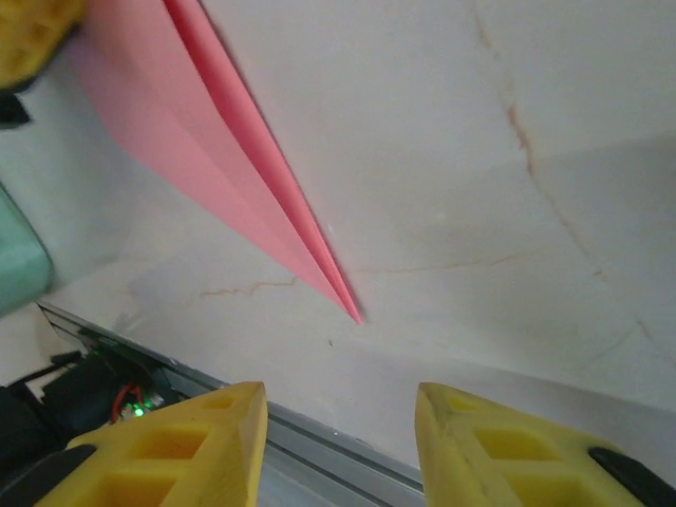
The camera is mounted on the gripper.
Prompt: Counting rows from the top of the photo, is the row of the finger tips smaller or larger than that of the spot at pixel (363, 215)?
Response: larger

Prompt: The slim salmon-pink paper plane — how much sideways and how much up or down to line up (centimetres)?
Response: 6.0 left, 5.9 up

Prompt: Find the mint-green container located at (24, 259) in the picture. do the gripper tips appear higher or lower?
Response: lower

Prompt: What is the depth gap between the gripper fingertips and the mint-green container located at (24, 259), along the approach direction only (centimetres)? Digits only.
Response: 26.8

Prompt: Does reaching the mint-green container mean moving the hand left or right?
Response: left

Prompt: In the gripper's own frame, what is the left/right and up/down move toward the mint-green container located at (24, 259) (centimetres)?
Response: 29.5 left, 10.5 down

